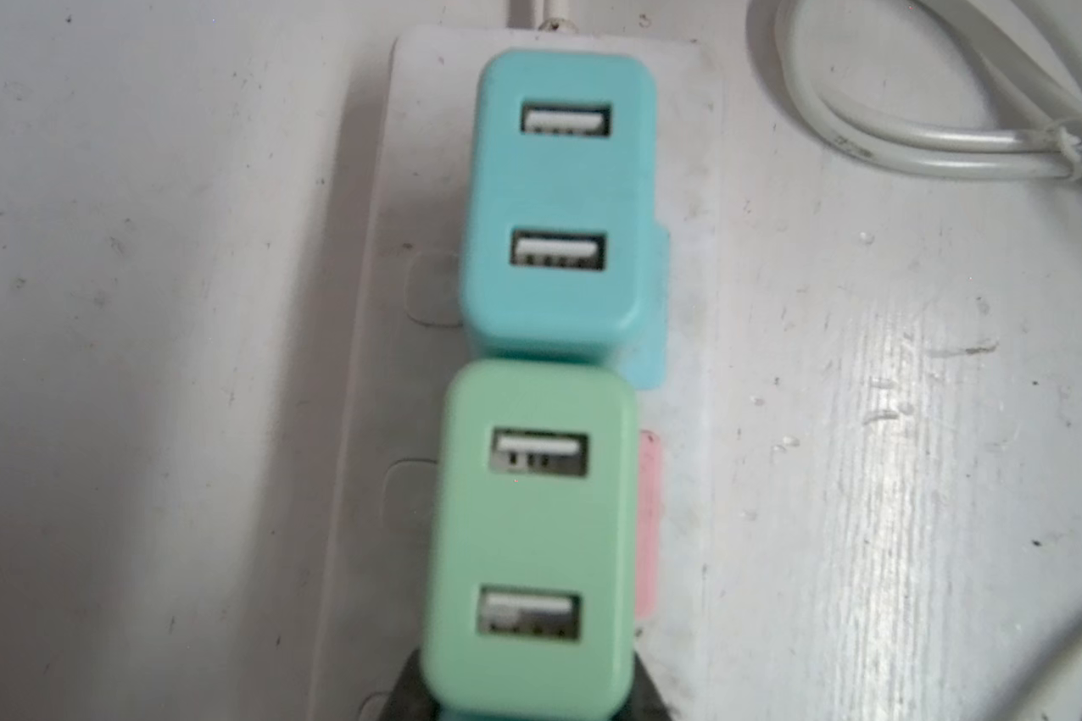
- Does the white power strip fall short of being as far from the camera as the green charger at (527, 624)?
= no
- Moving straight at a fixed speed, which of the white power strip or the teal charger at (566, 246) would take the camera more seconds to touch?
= the white power strip
